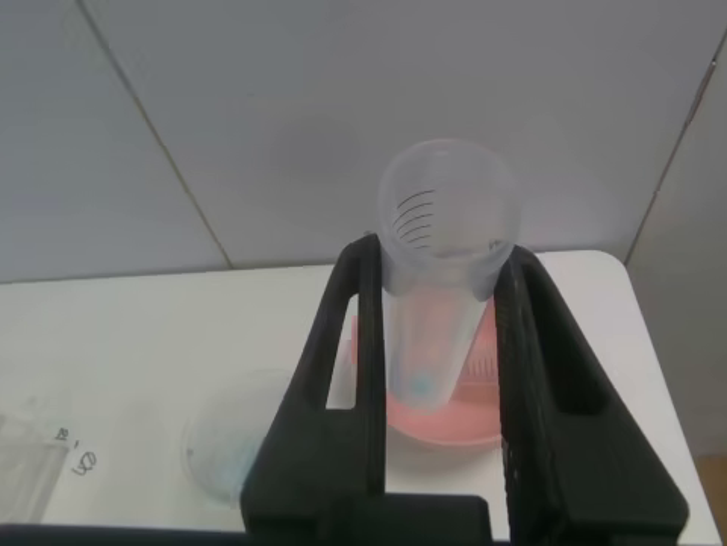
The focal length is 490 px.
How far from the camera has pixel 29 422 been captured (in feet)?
1.448

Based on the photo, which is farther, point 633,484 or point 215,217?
point 215,217

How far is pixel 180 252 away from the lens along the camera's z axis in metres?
0.501

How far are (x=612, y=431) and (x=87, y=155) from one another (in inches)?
17.34

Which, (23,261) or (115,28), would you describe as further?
(23,261)

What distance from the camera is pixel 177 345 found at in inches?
18.41

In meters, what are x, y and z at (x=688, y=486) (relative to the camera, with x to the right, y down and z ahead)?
(0.227, 0.148, 0.323)

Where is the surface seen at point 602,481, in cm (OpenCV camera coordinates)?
(3.3, 2.9, 6.5)

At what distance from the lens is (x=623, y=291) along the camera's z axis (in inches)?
16.90

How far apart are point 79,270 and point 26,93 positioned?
213 mm

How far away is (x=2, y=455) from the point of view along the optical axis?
0.364 meters

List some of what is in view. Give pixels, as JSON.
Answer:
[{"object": "near-empty blue-stained tube", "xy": [438, 260]}]

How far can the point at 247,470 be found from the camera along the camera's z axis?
38.3 cm

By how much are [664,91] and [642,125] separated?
0.091 ft

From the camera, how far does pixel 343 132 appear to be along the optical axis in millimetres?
378

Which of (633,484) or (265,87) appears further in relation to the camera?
(265,87)

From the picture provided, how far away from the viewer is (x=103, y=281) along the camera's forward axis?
533mm

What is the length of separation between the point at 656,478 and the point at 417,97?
324 mm
